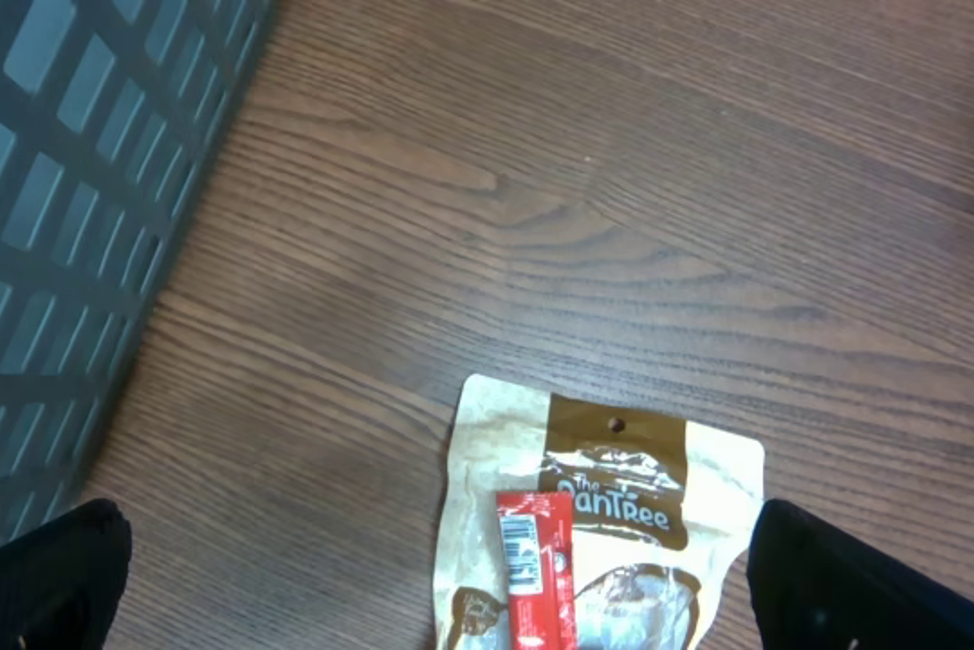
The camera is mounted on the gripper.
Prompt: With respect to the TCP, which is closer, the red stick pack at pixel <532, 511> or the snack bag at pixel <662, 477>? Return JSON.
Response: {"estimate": "red stick pack"}

